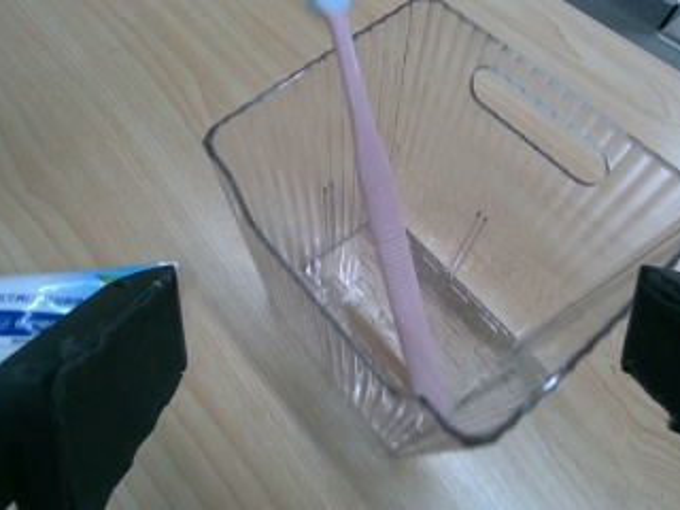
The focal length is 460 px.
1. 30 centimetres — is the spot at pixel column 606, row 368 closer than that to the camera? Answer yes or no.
yes
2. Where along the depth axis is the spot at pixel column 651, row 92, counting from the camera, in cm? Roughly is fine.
30
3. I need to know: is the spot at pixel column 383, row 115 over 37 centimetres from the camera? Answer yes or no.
no
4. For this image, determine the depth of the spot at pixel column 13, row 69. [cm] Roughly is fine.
29
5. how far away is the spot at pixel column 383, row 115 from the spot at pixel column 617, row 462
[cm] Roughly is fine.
17
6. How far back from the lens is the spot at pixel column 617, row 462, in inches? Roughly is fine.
7
